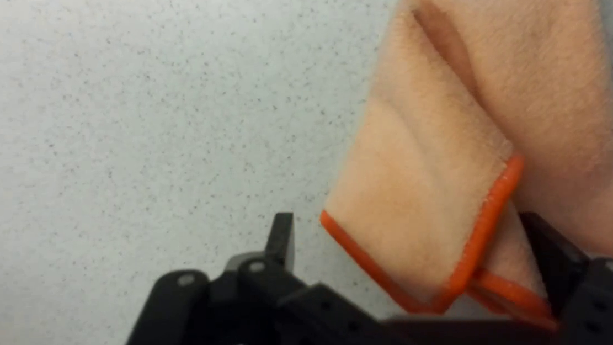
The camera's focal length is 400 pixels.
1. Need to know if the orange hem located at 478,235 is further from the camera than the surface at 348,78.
No.
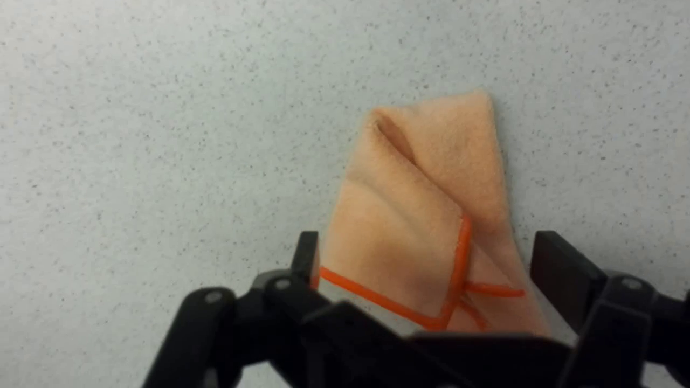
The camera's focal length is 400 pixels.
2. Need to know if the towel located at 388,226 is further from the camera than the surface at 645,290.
Yes.
